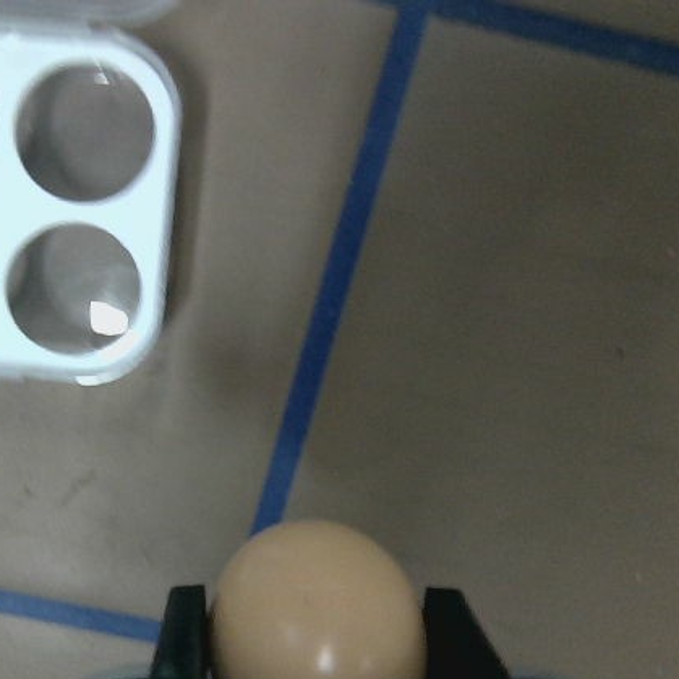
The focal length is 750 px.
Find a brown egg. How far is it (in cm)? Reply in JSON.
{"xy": [318, 624], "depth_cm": 12.9}
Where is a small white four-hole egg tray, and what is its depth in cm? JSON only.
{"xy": [47, 268], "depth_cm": 24.6}
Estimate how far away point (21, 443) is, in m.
0.262
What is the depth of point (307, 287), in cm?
25.0
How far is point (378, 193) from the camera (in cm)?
24.4
